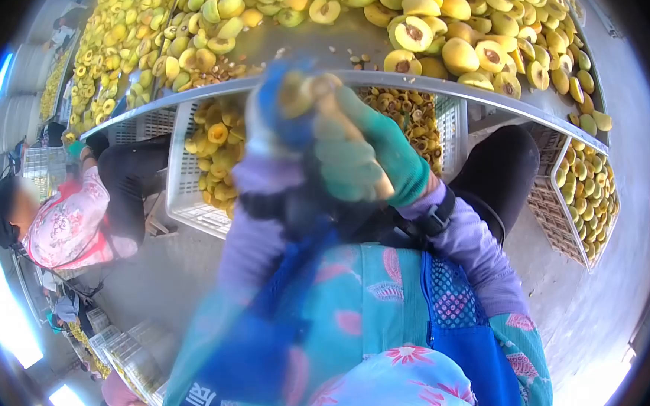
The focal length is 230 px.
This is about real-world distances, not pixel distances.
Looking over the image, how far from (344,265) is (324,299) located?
4.9 cm

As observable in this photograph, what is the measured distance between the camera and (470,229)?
0.231 metres

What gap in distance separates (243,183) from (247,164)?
2.2 centimetres

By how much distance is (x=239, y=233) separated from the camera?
0.277 metres

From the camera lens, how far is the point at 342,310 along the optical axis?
0.198 meters

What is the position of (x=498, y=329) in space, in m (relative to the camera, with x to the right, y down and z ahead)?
(0.172, 0.123, 0.150)

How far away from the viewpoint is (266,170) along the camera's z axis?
0.252 metres

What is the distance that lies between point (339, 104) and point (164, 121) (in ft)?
3.264

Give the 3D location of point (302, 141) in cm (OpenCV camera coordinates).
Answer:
(-2.6, -7.2, 25.8)

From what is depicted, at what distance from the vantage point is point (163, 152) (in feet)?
2.172

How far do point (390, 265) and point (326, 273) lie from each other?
7.2 cm

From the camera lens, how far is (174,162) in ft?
2.047

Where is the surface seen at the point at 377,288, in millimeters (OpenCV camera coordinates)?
(54, 86, 216)

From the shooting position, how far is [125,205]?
0.593 meters

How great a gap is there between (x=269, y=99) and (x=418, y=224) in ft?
0.755

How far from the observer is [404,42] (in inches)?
10.71

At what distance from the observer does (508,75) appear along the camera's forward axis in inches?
10.11
